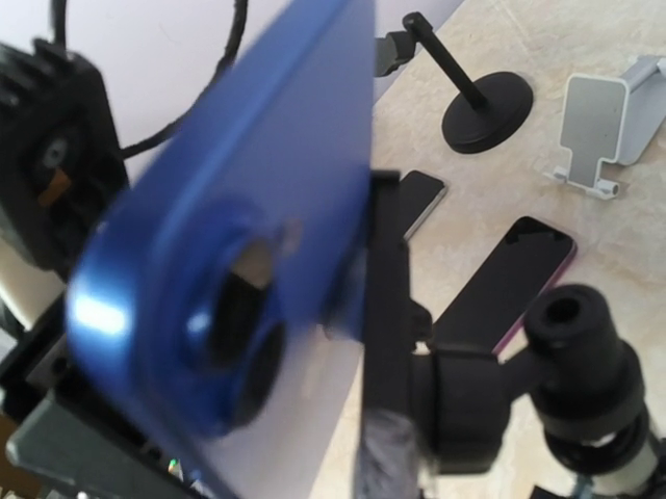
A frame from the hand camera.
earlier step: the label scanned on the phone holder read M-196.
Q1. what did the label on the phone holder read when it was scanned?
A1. it read M-196.

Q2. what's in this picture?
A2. a blurry blue phone held in a black mount is close to the camera, with more phones and a couple of stands on a light surface behind it.

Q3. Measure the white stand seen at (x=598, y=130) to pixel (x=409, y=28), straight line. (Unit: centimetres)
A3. 21.0

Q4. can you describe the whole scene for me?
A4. a blue phone in a black clamp or holder fills much of the view and looks out of focus. behind it, two dark-screened phones lie on a pale, marbled surface, along with a black stand and a white and grey one. there are also black mechanical parts and a cable on the left.

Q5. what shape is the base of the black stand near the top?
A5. it's round and flat, like a disc.

